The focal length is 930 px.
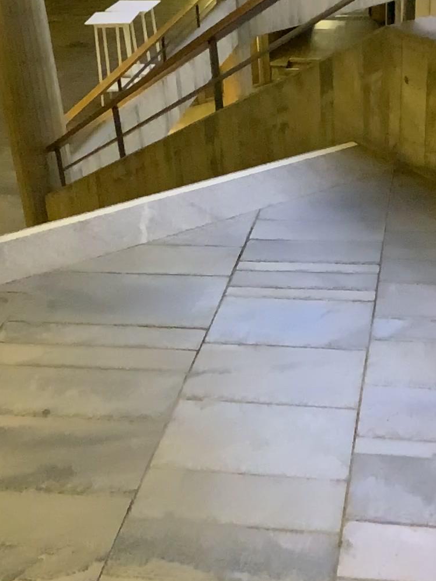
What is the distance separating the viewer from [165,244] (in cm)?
312

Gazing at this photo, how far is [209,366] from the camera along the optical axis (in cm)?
246

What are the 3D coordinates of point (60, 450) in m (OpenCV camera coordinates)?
(-0.36, 0.37, 2.21)

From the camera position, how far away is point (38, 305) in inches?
111

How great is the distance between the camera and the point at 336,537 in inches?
74.5

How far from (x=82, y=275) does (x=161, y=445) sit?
92cm

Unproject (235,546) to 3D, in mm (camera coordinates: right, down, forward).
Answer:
(36, 512, 1901)

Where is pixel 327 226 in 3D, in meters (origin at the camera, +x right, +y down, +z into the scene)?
(0.37, -0.22, 3.13)

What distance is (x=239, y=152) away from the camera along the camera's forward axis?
15.4ft

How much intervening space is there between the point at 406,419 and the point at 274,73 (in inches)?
98.6

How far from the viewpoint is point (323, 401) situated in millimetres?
2285

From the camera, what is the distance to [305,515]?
6.42 feet

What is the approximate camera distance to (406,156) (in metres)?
3.49

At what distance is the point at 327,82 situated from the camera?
392cm
